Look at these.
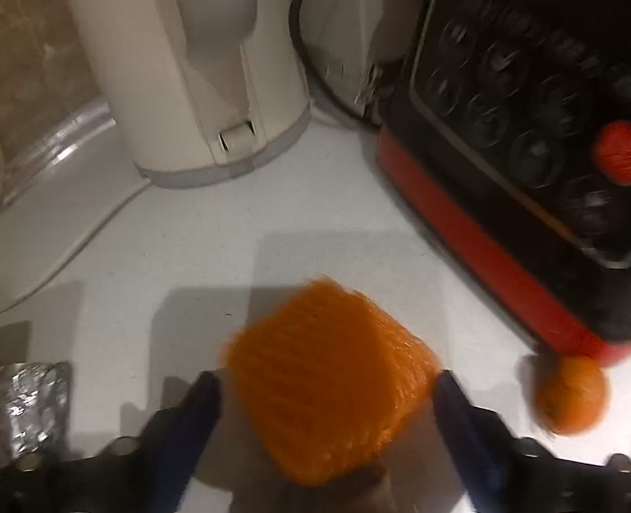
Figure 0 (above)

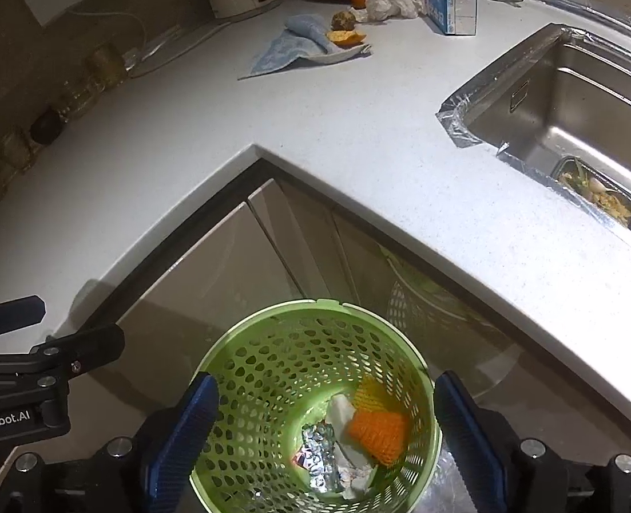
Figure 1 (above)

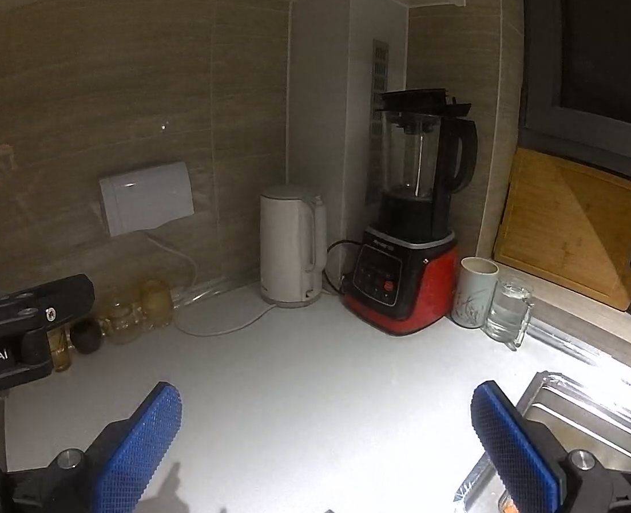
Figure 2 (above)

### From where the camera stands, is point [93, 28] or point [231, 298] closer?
Point [93, 28], it seems.

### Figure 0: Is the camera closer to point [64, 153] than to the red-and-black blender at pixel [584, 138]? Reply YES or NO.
NO

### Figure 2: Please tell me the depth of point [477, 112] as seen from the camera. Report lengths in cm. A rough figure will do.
66 centimeters or so.

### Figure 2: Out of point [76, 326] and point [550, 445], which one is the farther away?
Point [76, 326], by depth.

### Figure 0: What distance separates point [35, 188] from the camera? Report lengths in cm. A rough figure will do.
Depth: 27 centimeters.

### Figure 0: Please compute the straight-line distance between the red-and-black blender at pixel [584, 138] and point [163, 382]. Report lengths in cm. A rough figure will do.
Close to 20 centimeters.

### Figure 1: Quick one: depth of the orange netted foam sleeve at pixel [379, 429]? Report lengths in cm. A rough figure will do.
I'd say 43 centimeters.

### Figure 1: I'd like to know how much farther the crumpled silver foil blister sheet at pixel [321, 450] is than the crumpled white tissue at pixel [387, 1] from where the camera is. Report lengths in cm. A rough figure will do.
My estimate is 12 centimeters.

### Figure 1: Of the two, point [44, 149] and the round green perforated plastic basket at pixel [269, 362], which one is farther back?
It would be point [44, 149].

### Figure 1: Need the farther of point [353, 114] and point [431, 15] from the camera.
That's point [431, 15].

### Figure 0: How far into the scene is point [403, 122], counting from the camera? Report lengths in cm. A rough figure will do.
The camera is 17 centimeters from point [403, 122].

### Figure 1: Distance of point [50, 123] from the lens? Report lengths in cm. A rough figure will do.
I'd say 53 centimeters.

